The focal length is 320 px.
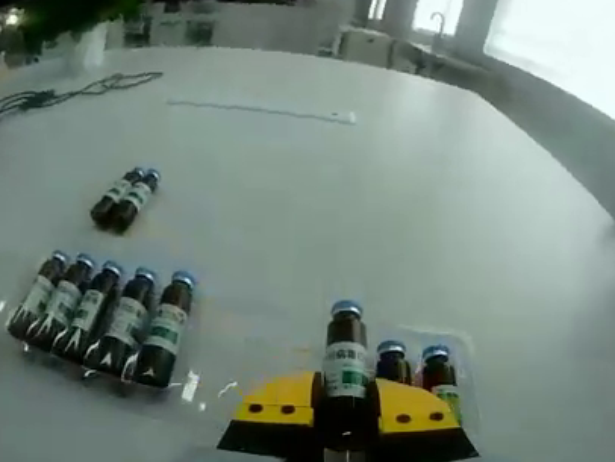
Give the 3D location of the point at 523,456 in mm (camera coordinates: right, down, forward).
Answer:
(110, 126, 111)

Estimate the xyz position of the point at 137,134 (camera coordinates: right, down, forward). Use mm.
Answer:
(-219, -118, 350)

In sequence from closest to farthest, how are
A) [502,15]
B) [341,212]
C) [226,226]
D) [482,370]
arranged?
1. [482,370]
2. [226,226]
3. [341,212]
4. [502,15]

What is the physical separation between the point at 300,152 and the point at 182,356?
0.26 meters

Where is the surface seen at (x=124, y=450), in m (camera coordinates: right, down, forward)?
(-0.090, 0.101, 0.106)

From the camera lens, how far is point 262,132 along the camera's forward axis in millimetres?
382

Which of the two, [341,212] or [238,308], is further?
[341,212]

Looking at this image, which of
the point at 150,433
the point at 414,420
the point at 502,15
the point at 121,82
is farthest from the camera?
the point at 502,15

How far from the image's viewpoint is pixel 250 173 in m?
0.30

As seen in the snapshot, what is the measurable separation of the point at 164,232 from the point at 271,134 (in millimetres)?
207

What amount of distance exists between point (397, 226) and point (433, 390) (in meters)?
0.16

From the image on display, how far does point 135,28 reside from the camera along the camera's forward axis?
3.08 meters

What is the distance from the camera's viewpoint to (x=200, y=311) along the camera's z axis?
177 millimetres

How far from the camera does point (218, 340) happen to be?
0.16 m

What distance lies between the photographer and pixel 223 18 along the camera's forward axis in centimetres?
105.5

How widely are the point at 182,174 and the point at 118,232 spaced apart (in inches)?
3.63

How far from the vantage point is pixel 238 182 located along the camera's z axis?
0.29 metres

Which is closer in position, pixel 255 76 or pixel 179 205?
pixel 179 205

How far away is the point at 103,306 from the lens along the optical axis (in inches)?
5.80

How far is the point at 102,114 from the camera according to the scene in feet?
1.30

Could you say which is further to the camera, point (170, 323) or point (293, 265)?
point (293, 265)

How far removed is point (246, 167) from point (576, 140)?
3.840 feet

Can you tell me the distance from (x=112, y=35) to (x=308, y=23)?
356.7cm
